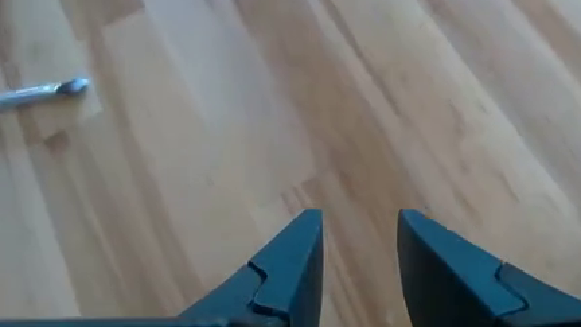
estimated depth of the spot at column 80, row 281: 0.214 m.
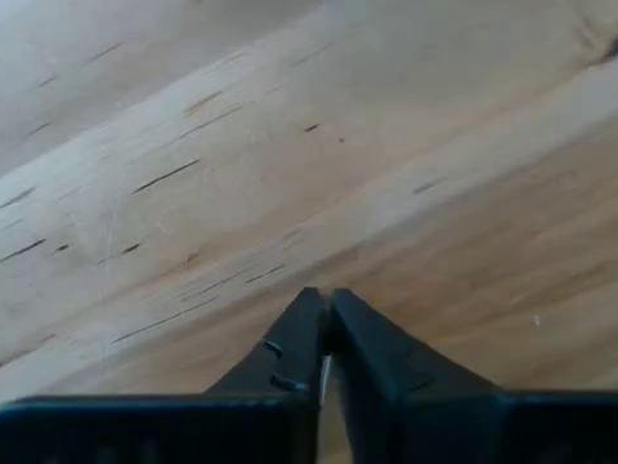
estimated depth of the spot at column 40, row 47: 0.100 m.
